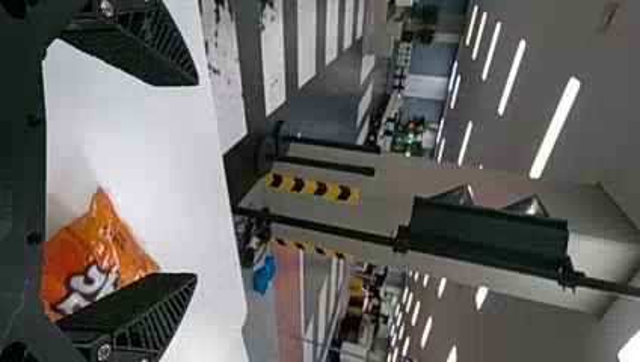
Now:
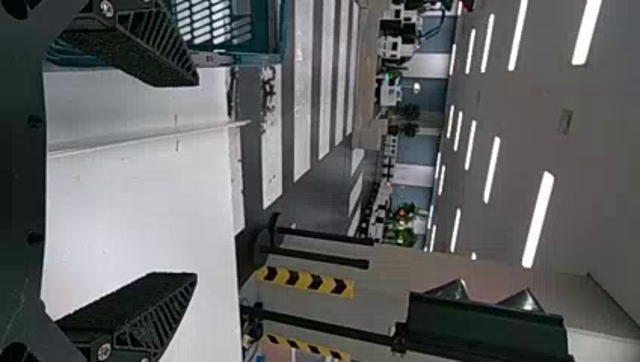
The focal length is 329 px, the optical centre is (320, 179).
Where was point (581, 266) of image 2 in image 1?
[592, 176]
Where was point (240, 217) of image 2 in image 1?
[241, 123]
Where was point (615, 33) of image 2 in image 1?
out of view
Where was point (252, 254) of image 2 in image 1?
[257, 162]
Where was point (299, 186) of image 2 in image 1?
[304, 92]
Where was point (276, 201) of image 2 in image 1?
[280, 107]
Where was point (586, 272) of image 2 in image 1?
[596, 182]
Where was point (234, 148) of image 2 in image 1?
[230, 45]
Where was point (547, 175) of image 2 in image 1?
[572, 83]
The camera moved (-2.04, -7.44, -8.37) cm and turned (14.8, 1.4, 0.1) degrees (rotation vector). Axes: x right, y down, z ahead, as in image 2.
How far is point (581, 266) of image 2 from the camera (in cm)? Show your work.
Same point in image 1: (592, 176)
Lens distortion: small
With the camera's turn undone = (592, 176) rotated by (-14.8, -1.4, -0.1) degrees = (587, 261)
Disparity in x = 587 - 581 = 6 px, too small to triangulate
Depth by eye ~ 287.6 cm
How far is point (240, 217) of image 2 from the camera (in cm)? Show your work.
Same point in image 1: (241, 123)
Lens distortion: small
With the camera's turn undone = (241, 123) rotated by (-14.8, -1.4, -0.1) degrees = (233, 209)
Disparity in y = 209 - 217 = -8 px, too small to triangulate
Depth by eye ~ 230.1 cm
